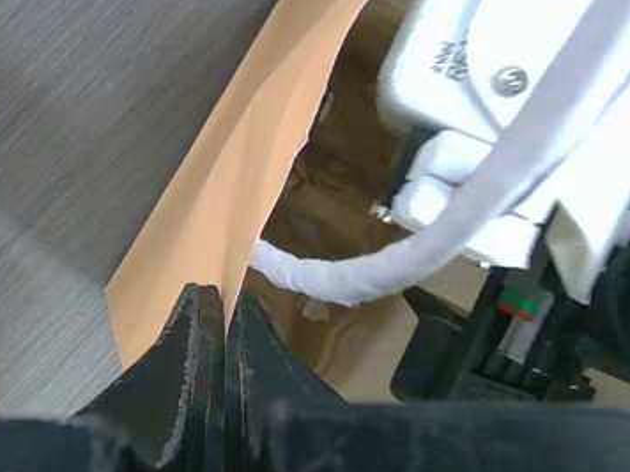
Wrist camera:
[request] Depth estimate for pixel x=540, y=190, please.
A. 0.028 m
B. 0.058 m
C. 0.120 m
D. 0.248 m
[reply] C. 0.120 m
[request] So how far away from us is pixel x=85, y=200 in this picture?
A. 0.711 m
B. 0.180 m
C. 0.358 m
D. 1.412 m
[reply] C. 0.358 m
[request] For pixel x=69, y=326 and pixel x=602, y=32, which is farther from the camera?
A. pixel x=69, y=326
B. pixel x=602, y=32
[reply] A. pixel x=69, y=326
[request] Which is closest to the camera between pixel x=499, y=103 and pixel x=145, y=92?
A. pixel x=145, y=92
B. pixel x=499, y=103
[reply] B. pixel x=499, y=103
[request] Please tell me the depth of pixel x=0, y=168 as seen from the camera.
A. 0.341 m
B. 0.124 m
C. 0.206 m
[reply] A. 0.341 m
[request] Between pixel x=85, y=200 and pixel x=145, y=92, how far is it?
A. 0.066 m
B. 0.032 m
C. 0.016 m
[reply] A. 0.066 m
